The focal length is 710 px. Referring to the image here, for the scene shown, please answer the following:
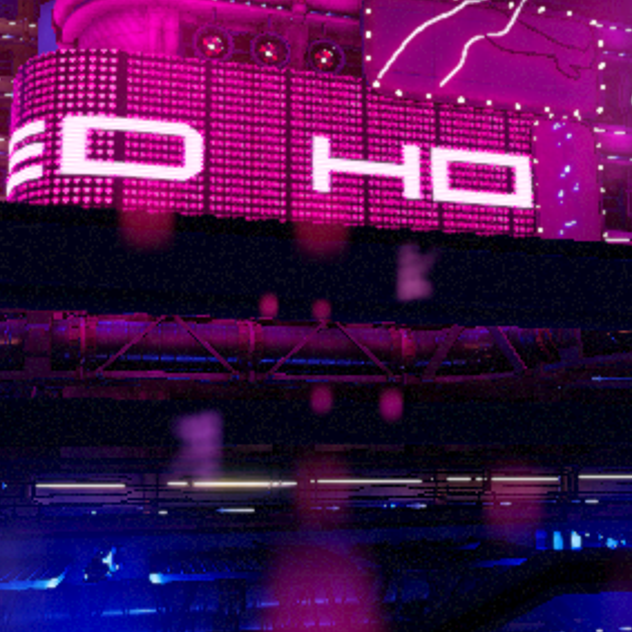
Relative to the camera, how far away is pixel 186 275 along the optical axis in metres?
0.72

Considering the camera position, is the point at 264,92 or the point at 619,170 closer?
the point at 264,92

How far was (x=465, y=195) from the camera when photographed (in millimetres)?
26895

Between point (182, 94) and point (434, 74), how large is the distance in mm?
9564

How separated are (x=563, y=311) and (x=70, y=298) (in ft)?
1.82

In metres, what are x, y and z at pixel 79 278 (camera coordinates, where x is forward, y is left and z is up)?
(0.70, 0.23, 0.04)

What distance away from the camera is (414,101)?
27.2 meters

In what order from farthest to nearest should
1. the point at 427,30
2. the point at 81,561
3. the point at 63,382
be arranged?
the point at 427,30, the point at 63,382, the point at 81,561

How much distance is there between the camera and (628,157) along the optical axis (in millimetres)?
30374

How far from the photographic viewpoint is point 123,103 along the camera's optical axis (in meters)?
24.6

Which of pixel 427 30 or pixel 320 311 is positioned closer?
pixel 320 311

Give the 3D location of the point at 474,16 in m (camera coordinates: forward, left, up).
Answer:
(28.48, -6.22, 11.66)

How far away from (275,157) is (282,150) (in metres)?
0.36

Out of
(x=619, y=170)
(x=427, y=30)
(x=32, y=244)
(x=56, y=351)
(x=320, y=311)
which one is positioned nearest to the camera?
(x=32, y=244)

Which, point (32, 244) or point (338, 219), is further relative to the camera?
point (338, 219)

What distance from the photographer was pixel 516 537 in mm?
13057

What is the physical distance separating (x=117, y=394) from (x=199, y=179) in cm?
789

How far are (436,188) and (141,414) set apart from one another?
26789 mm

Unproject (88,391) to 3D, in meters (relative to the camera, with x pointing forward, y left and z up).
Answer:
(24.91, 7.94, -2.68)

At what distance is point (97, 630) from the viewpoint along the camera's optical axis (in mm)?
13118

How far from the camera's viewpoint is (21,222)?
0.70 meters

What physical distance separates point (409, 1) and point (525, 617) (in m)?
22.6

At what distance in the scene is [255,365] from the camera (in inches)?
886
